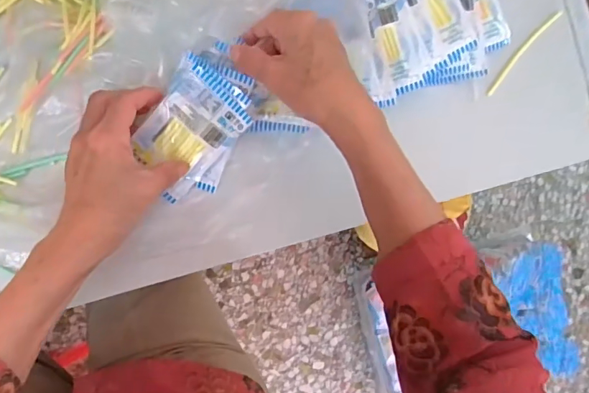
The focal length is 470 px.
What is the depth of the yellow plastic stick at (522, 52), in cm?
48.4
